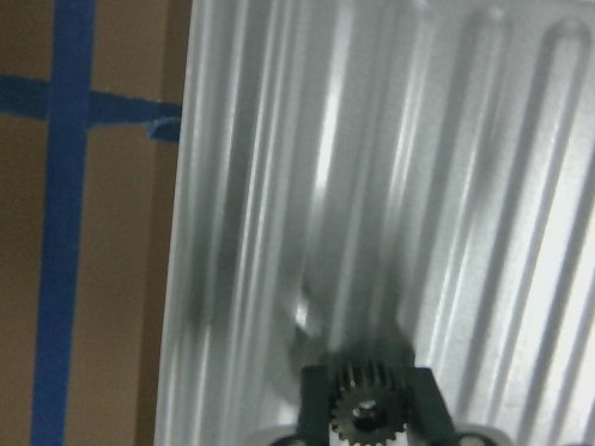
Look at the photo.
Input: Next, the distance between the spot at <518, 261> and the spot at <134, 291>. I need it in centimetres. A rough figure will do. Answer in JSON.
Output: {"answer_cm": 11}
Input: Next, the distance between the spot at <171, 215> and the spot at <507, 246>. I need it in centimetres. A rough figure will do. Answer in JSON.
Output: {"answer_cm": 9}
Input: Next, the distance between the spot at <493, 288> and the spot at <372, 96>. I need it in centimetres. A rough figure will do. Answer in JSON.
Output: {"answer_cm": 6}
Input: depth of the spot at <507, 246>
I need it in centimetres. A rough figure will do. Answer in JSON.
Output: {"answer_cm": 15}
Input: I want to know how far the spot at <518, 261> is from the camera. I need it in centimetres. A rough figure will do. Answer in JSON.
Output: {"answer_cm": 15}
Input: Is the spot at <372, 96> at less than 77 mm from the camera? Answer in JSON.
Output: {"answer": false}
